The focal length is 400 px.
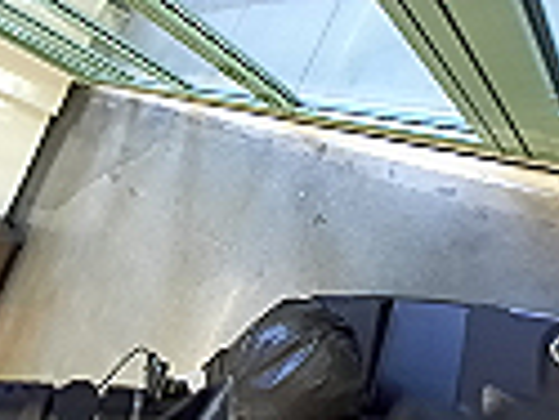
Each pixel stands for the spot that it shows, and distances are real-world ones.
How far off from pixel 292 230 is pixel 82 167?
2.41m

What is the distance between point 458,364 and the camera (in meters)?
0.74

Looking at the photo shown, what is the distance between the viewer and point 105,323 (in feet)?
7.27

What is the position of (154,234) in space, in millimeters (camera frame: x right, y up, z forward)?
(-656, -129, 2169)

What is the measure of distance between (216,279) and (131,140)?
151.0 cm

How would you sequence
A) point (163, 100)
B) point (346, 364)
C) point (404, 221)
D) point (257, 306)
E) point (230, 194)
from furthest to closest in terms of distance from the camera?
point (163, 100), point (230, 194), point (257, 306), point (404, 221), point (346, 364)

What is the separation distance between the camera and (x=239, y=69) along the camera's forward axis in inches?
55.86

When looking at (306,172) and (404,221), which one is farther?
(306,172)

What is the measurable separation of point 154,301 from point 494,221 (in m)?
1.55

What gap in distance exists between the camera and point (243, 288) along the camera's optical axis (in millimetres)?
1567

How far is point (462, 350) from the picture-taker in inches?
29.24

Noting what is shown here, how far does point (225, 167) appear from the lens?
1918 mm

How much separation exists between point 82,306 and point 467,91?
2.42 meters

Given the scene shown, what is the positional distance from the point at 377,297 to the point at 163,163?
1752 millimetres

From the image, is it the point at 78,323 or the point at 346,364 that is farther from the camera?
the point at 78,323

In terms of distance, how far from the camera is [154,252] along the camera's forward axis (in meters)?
2.11

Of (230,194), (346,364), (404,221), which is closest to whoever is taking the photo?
(346,364)

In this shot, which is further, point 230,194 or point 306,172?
point 230,194

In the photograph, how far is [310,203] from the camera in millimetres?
1466

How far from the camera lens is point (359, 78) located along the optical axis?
4.993 feet

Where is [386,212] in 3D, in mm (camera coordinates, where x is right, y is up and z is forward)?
(333, -7, 1236)

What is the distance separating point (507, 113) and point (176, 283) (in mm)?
1519

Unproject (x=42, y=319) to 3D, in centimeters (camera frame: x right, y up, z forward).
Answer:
(-159.1, -74.0, 281.4)
